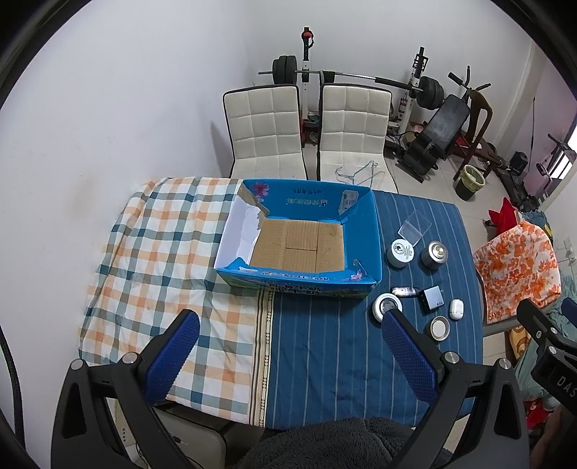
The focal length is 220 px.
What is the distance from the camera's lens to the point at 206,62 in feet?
2.794

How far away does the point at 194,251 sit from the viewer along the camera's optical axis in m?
0.570

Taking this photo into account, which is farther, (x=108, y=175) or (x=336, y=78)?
(x=336, y=78)

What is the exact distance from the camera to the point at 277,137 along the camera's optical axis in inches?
44.15

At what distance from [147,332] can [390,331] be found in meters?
0.585

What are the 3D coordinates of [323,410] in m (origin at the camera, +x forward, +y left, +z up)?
(0.373, -0.072, -0.354)

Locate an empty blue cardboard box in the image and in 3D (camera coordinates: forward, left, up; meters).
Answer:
[361,217], at (0.518, -0.174, 0.068)

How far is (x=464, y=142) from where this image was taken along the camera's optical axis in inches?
56.51

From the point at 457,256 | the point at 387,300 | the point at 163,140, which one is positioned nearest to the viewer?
the point at 387,300

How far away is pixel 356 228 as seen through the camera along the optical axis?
530 millimetres

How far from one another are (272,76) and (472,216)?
6.858ft

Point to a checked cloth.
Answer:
[162,260]

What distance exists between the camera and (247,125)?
1054 millimetres

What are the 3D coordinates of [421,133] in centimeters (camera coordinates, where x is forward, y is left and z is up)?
(143.7, -109.6, 93.1)

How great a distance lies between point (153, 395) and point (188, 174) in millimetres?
1128

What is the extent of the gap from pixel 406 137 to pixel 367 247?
189.7 cm

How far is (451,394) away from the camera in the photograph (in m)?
0.046

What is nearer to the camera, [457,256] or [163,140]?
[457,256]

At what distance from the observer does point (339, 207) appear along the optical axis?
0.561m
